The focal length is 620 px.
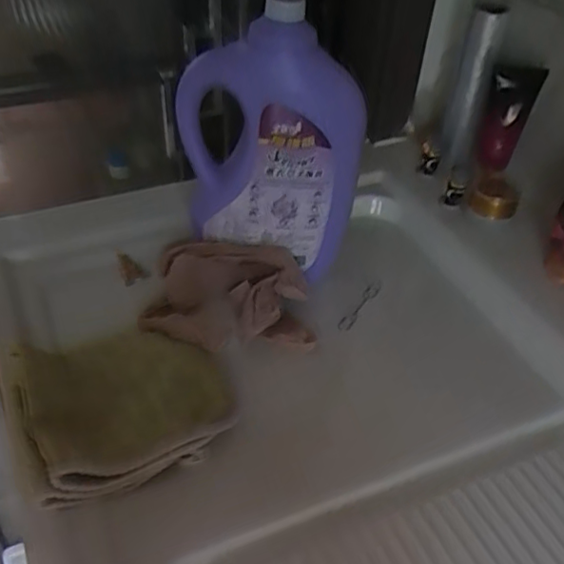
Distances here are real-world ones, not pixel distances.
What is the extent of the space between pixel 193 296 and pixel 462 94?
426 millimetres

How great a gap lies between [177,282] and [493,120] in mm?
428

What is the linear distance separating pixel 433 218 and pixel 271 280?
0.887 ft

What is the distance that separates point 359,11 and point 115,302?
0.452 m

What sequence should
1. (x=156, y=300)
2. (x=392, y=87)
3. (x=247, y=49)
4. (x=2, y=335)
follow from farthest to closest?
(x=392, y=87)
(x=2, y=335)
(x=156, y=300)
(x=247, y=49)

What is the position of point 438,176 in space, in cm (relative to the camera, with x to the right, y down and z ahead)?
(20.4, -13.7, 81.6)

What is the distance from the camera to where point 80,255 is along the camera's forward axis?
70.2 cm

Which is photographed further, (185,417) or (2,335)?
(2,335)

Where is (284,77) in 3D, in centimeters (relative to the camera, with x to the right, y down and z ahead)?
(0.2, -17.6, 54.2)

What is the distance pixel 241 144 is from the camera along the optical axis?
61.2cm

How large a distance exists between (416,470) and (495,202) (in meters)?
0.334

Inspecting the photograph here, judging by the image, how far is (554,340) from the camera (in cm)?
79.8

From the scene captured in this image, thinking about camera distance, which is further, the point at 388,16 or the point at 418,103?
the point at 418,103

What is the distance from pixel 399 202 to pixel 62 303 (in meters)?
0.428

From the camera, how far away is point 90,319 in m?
0.721

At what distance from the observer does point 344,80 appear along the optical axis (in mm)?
558

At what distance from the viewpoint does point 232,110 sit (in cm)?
80.1

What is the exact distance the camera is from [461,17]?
0.824 meters

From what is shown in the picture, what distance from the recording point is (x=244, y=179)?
60.4 centimetres

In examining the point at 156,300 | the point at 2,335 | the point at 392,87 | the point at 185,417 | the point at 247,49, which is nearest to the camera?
the point at 185,417

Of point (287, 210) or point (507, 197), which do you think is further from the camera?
point (507, 197)

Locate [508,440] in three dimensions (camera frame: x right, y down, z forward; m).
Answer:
(0.205, 0.144, 0.565)

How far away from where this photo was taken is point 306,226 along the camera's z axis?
62.4 cm
